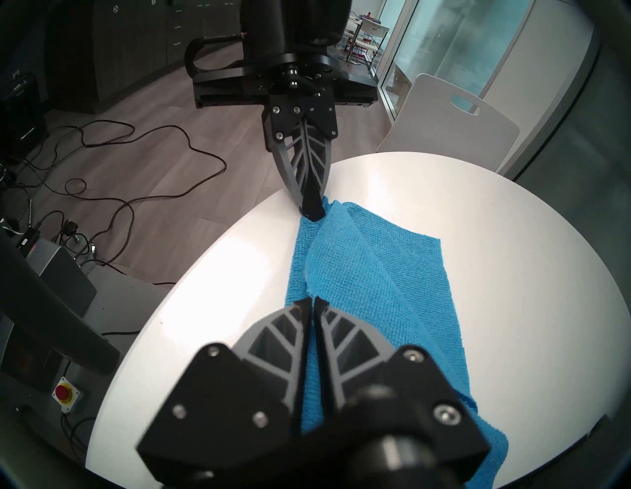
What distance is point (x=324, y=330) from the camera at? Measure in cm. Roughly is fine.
~9 centimetres

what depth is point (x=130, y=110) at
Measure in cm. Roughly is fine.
~152 centimetres

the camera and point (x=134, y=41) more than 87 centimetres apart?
Yes

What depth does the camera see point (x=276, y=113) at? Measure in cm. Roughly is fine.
~16 centimetres

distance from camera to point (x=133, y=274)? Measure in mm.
~855 millimetres

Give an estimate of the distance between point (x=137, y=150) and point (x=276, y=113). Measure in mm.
~1568 millimetres

